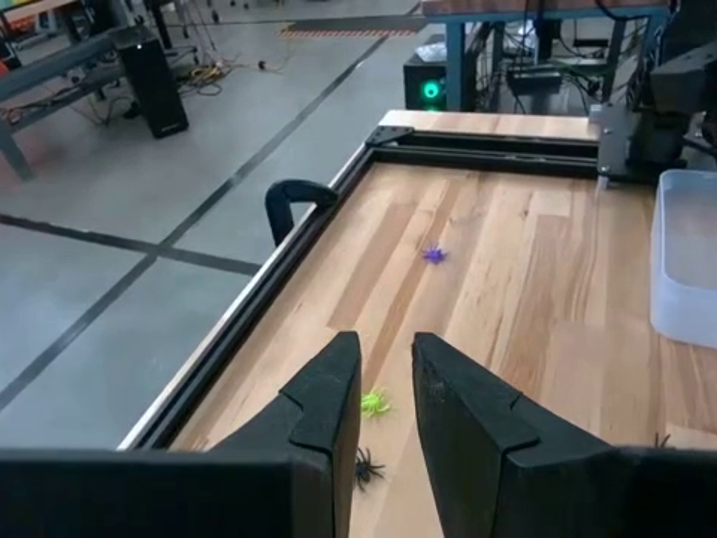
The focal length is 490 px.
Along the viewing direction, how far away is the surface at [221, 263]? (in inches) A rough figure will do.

About 83 inches.

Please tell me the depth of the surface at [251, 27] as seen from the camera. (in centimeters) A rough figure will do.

About 521 centimeters.

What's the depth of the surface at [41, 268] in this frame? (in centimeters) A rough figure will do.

About 226 centimeters.

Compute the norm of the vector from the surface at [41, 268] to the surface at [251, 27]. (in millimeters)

About 3956 millimeters.

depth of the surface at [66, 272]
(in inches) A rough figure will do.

About 87 inches.

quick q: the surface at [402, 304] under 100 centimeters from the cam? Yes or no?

Yes.

